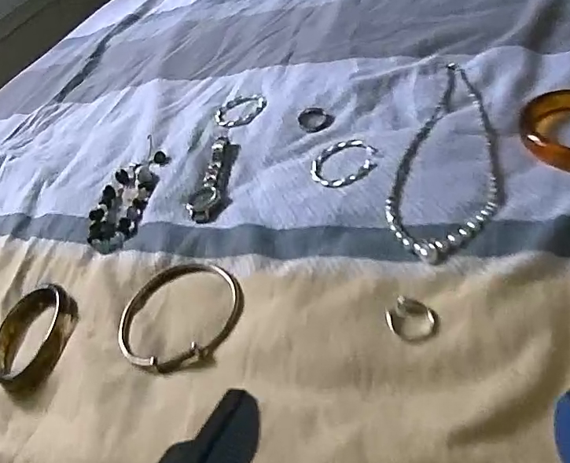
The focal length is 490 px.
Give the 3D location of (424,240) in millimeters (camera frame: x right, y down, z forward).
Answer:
(65, 4, 221)

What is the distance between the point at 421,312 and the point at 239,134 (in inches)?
8.08

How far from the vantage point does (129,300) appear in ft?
0.87

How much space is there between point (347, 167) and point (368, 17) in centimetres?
23.0

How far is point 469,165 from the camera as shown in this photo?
249 mm

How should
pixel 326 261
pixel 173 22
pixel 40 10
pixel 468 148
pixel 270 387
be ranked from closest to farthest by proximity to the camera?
pixel 270 387
pixel 326 261
pixel 468 148
pixel 173 22
pixel 40 10

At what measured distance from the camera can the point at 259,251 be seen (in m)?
0.26

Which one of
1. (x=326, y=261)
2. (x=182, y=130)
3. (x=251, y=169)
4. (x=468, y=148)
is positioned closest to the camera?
(x=326, y=261)

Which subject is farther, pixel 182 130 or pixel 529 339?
pixel 182 130

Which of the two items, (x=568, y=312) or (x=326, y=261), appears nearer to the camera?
(x=568, y=312)

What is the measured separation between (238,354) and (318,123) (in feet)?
0.57

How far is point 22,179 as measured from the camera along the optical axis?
17.18 inches

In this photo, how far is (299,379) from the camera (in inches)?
7.58

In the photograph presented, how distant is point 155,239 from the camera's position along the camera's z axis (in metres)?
0.30

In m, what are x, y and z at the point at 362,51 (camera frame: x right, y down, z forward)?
(0.058, -0.150, 0.379)

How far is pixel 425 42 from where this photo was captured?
361 millimetres

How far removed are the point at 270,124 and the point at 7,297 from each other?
234 mm

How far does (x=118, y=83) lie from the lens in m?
0.52

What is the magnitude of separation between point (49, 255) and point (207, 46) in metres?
0.29

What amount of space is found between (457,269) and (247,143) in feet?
0.60

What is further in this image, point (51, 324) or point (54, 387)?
point (51, 324)

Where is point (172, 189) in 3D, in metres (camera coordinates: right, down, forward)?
(-0.078, -0.029, 0.327)

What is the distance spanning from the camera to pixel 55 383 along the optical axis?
24.0 centimetres
